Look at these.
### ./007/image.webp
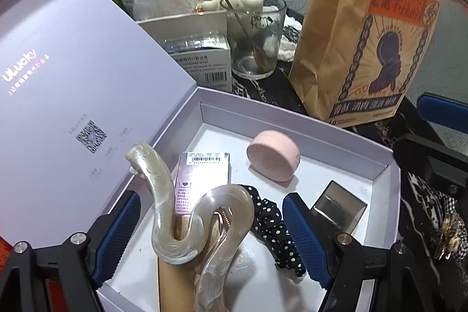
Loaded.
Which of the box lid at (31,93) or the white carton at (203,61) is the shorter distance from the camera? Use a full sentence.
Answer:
Between the box lid at (31,93) and the white carton at (203,61), the one closer to the camera is the box lid.
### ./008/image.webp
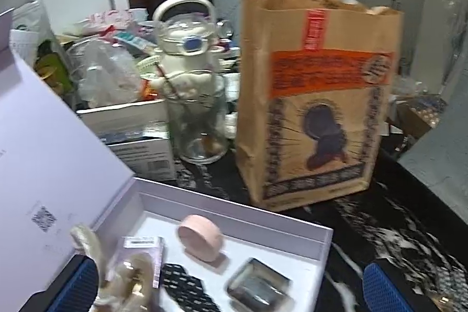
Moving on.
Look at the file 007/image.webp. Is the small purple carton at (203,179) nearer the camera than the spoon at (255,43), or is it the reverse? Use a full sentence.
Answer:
Comparing the small purple carton at (203,179) and the spoon at (255,43), the smaller distance from the camera belongs to the small purple carton.
